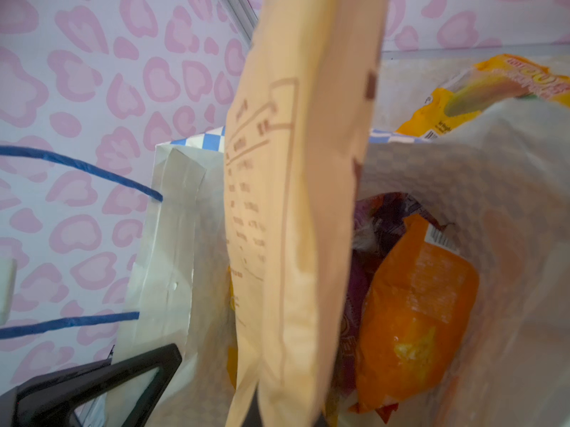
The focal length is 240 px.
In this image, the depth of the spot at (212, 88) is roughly 53.9 cm.
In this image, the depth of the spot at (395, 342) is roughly 15.7 cm.
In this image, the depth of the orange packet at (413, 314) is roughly 15.8 cm.
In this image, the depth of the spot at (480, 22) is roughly 36.7 cm.
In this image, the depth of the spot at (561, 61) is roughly 32.5 cm.
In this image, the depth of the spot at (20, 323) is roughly 38.1 cm.
